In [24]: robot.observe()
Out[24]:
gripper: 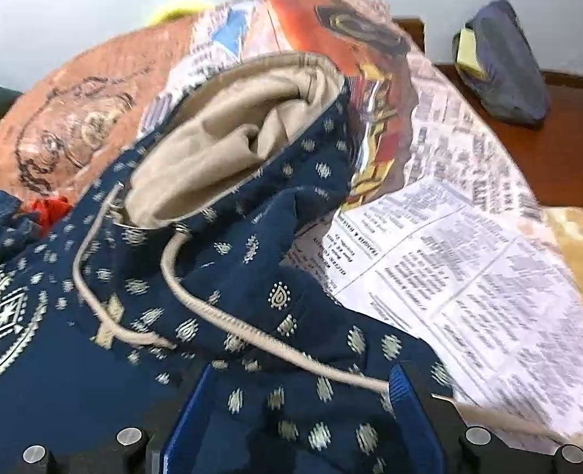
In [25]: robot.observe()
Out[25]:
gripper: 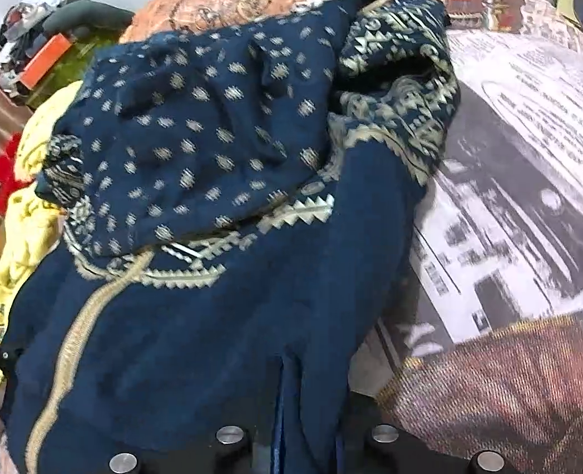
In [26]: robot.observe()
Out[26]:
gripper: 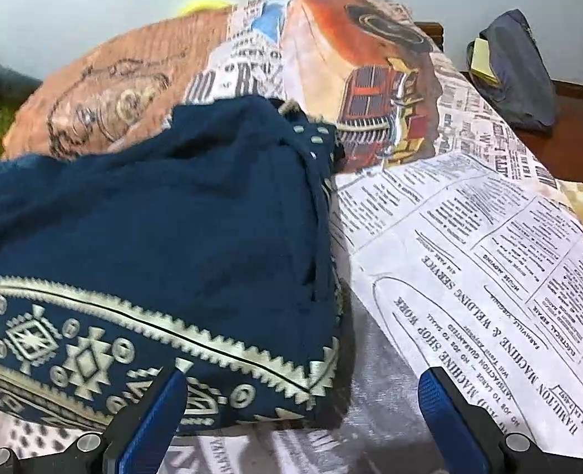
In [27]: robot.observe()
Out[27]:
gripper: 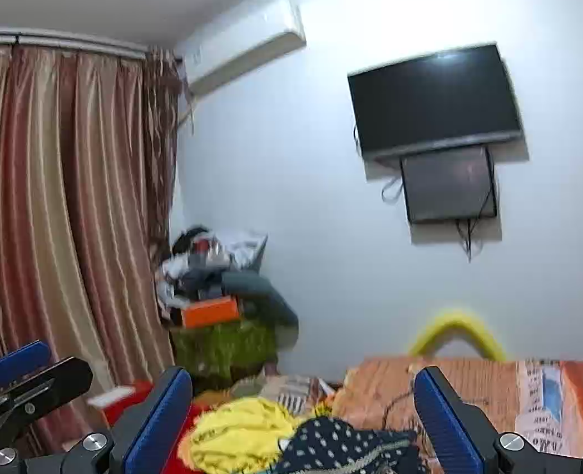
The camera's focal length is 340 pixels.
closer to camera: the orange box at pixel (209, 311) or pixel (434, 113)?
Pixel (434, 113) is nearer the lens.
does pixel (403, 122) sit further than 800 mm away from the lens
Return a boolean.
true
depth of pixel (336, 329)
Approximately 1737 mm.
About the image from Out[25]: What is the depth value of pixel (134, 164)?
Its depth is about 234 mm.
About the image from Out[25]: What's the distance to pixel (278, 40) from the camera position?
It's 236 mm away.
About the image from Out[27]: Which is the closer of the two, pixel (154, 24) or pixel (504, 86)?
Pixel (504, 86).
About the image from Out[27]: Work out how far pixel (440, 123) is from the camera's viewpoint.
Its depth is about 1304 mm.
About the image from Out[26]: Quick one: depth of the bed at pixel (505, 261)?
I'd say 168 mm.
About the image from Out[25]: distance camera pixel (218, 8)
Its depth is about 508 mm.
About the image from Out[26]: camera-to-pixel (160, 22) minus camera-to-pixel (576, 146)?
-402 mm, approximately.
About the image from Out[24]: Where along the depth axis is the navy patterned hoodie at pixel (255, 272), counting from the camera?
147 mm, roughly.
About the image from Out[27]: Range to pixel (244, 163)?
Roughly 1975 mm from the viewpoint.
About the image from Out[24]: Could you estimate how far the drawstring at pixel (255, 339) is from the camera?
Its depth is about 142 mm.
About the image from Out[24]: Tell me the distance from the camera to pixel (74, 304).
208 mm from the camera.
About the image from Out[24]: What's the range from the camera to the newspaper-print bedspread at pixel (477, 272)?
That's 176 mm.
